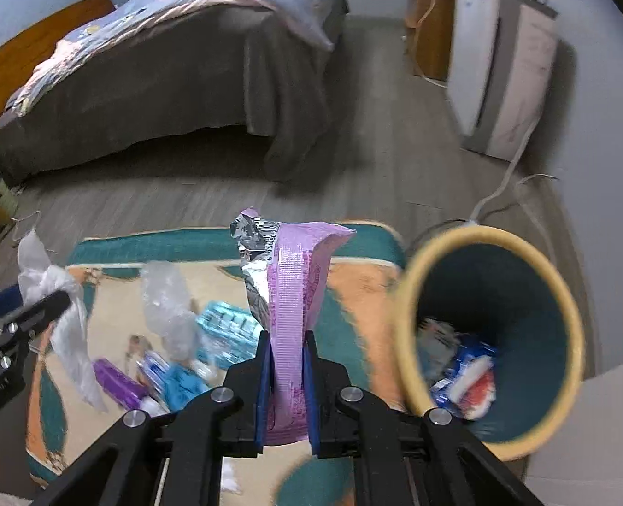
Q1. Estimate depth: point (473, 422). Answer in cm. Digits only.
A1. 31.6

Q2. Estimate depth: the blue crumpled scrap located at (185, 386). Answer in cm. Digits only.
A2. 23.1

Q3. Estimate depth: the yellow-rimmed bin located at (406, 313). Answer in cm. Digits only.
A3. 24.5

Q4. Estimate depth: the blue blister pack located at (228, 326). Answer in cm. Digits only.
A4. 28.0

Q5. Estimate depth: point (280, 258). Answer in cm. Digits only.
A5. 11.5

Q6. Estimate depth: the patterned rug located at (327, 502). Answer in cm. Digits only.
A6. 17.7

